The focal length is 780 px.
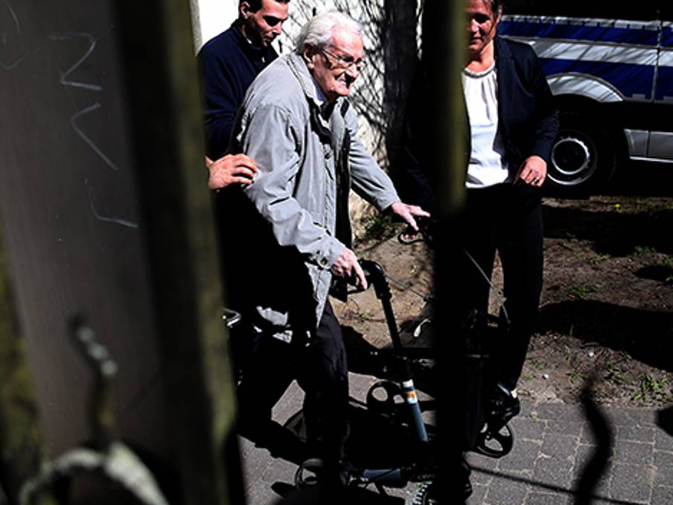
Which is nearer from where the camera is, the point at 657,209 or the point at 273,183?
the point at 273,183

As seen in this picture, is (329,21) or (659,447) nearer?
(329,21)

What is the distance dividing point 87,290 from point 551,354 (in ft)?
9.91

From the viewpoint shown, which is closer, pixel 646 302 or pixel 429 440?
pixel 429 440

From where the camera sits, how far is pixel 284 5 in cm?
441

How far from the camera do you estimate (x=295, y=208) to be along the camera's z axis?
287cm

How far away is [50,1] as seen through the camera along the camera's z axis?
7.13 ft

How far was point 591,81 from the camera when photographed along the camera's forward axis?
25.2 feet

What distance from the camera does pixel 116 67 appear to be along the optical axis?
210 cm

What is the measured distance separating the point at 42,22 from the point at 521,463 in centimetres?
268

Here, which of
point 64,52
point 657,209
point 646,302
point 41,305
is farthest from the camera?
point 657,209

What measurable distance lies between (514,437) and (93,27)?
104 inches

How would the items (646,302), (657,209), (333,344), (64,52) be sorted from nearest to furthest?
(64,52)
(333,344)
(646,302)
(657,209)

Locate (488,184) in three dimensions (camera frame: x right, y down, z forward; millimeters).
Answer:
(716, -320, 3638)

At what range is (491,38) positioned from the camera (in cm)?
352

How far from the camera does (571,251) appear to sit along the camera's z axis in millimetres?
6352

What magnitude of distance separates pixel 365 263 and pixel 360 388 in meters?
1.42

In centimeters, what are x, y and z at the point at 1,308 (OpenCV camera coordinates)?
(-32, 5, 76)

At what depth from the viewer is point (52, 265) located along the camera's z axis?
254 centimetres

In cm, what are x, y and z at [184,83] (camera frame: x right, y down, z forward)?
(-13, -15, 69)

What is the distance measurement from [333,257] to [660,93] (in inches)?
226

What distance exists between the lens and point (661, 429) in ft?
12.2

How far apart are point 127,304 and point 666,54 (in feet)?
21.4
